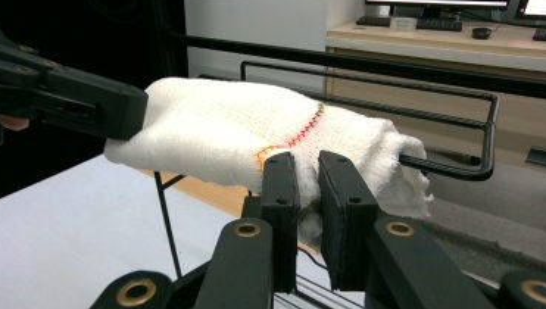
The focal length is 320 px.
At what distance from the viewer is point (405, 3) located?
4.997ft

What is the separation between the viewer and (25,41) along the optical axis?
1.210m

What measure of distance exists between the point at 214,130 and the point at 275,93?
3.1 centimetres

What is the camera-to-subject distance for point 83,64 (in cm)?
139.7

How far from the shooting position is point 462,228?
4.450ft

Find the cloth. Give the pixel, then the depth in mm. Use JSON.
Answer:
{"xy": [261, 139], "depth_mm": 123}

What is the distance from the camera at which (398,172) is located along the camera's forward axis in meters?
0.100

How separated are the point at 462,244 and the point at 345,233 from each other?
4.785 ft

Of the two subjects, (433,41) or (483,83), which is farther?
(433,41)

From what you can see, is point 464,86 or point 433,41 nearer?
point 464,86

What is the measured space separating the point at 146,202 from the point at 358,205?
52.3cm

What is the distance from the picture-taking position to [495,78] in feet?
2.683

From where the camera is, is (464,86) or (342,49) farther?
(342,49)

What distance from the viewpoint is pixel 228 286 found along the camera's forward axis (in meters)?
0.051

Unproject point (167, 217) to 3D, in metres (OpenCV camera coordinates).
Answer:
(-0.082, 0.048, 0.247)

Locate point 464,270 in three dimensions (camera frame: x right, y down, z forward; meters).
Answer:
(0.712, 0.430, 1.167)

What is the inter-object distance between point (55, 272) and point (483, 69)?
130.3 centimetres

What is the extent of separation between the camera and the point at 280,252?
7.6 centimetres
